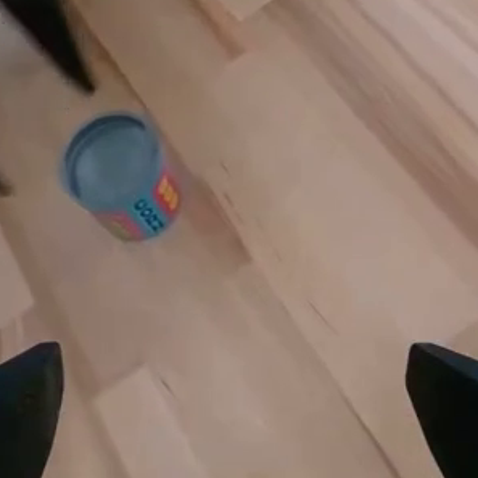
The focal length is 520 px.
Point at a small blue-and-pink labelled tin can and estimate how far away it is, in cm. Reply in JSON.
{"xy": [118, 174], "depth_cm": 31.3}
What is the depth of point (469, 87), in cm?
33.4
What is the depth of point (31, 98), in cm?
41.6
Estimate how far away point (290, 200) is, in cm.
33.9
